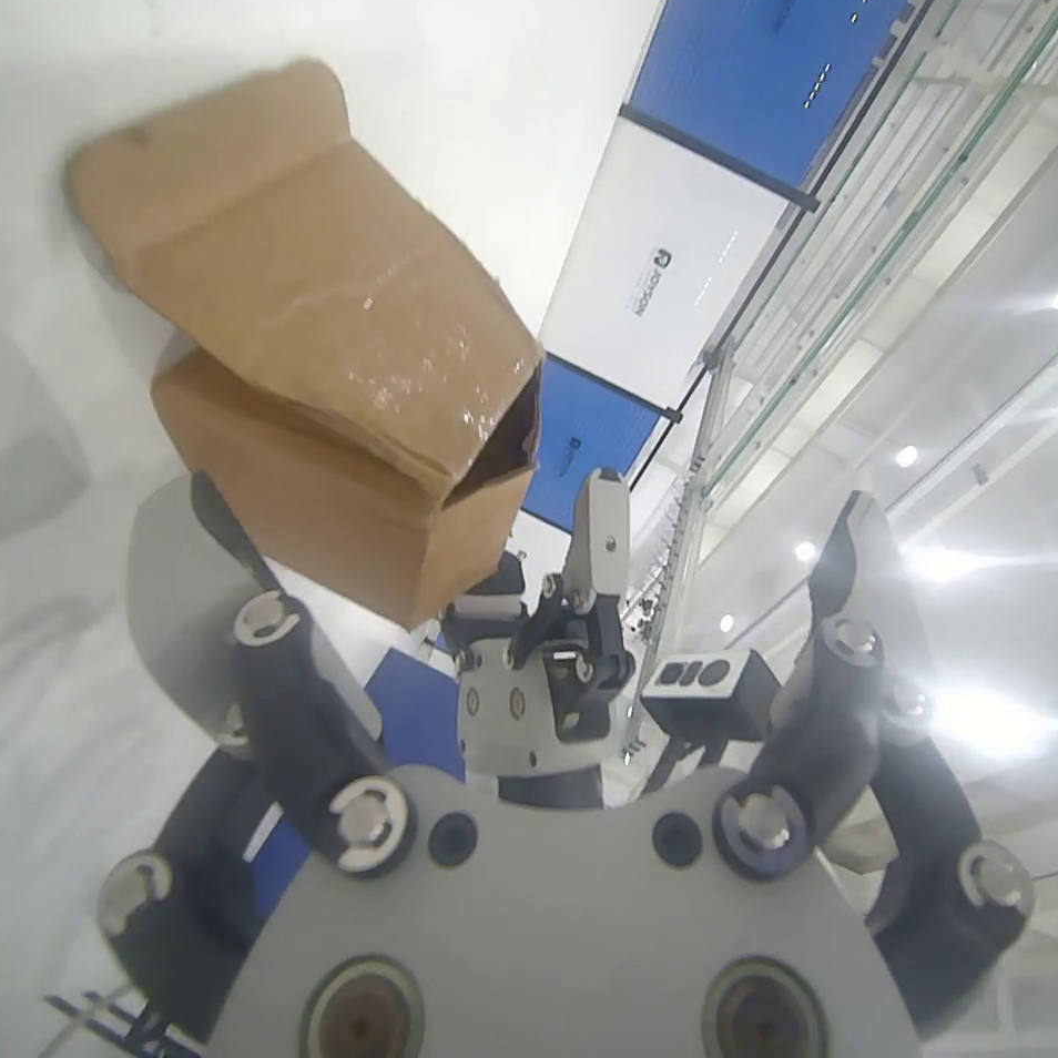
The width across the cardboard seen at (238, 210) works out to 10cm.
